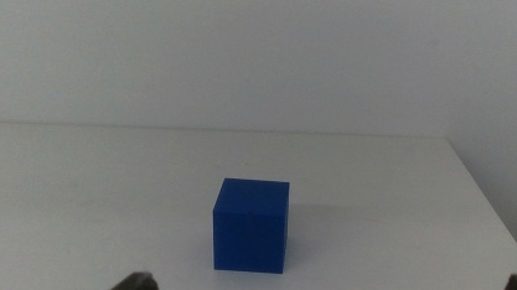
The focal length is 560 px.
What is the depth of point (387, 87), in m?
0.651
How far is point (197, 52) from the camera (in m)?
0.623
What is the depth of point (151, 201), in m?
0.494
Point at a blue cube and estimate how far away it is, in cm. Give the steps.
Location: (251, 208)
Endpoints: (247, 270), (253, 179)
Span in the image = √((253 - 247)² + (270 - 179)²) = 91 px
True span ≈ 6.9 cm
Depth = focal length × true span / span in the image = 560 × 6.9 / 91 = 42.5 cm
